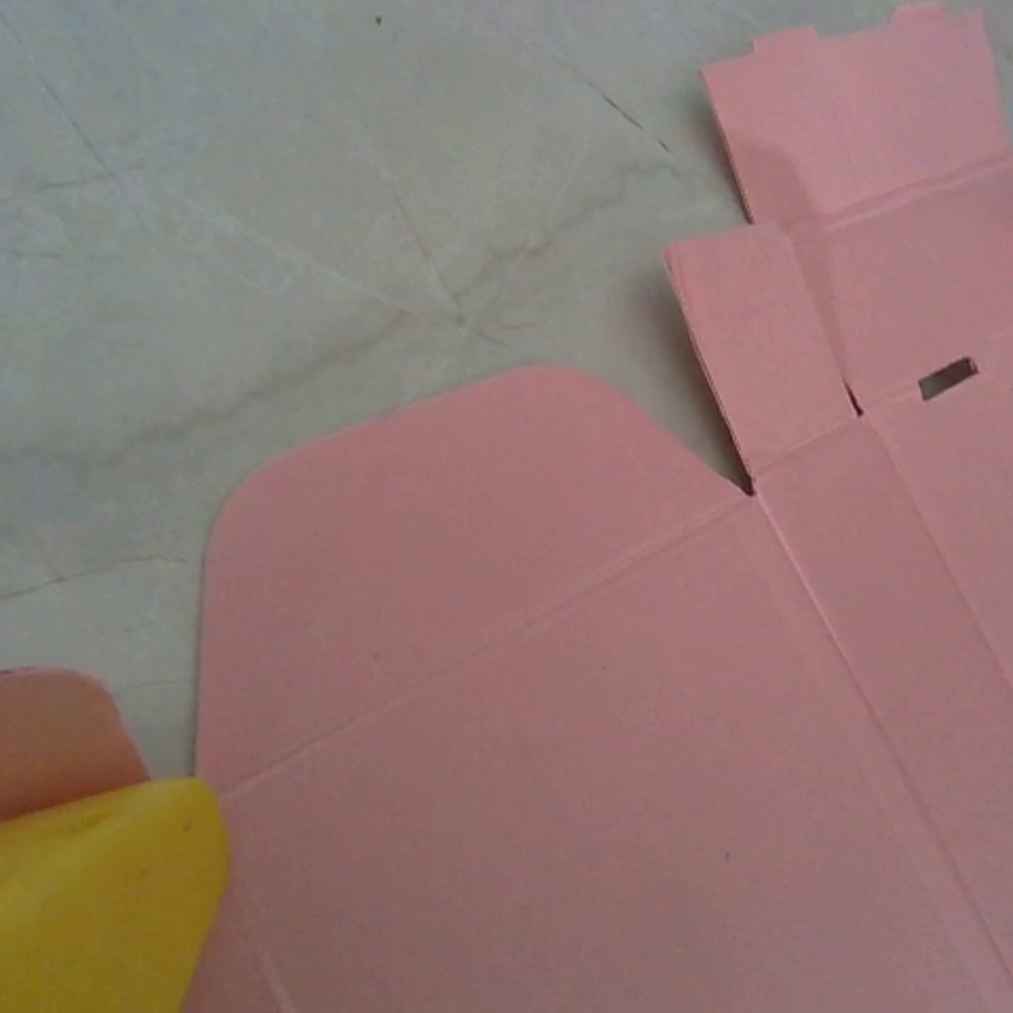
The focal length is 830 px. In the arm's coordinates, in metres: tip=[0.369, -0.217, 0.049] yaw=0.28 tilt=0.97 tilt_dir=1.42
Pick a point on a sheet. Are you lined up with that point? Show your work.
Sheet: at (596, 718)
Going straight down, the gripper lands at: (523, 829)
Gap right in the image ≈ 0.011 m
Gap up in the image ≈ 0.016 m
Image right, in the arm's axes = (cos(yaw), sin(yaw)) = (cos(0.28), sin(0.28)) = (0.961, 0.276)
Image up, in the arm's axes = (-sin(yaw), cos(yaw)) = (-0.276, 0.961)
Move = gap right × image right + gap up × image up = 0.011 × (0.961, 0.276) + 0.016 × (-0.276, 0.961) = (0.006, 0.018) m
Goal = tip + move = (0.369, -0.217) + (0.006, 0.018) = (0.375, -0.199) m
Length of the move = √(0.006² + 0.018²) = 0.019 m
Lined up (within 0.02 m)? 0.019 < 0.02, so yes
